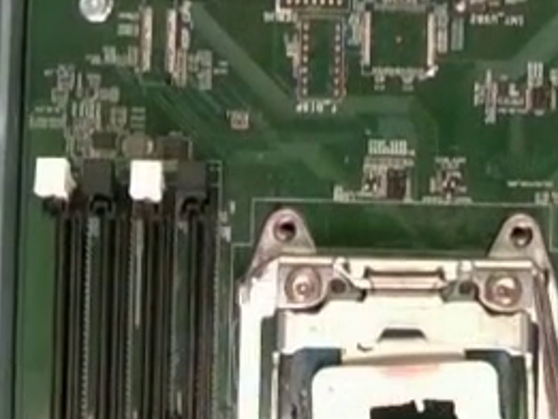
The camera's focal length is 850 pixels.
> If I'm looking through this camera, how far away is pixel (208,206)?
A: 0.09 meters B: 0.20 meters
B
> what's the real distance pixel (338,1) to the cpu located at (332,407)
A: 0.15 meters B: 0.09 meters
B
> How far is the cpu located at (332,407) from me, looking through this camera?
A: 0.75 meters B: 0.20 meters C: 0.39 meters
B
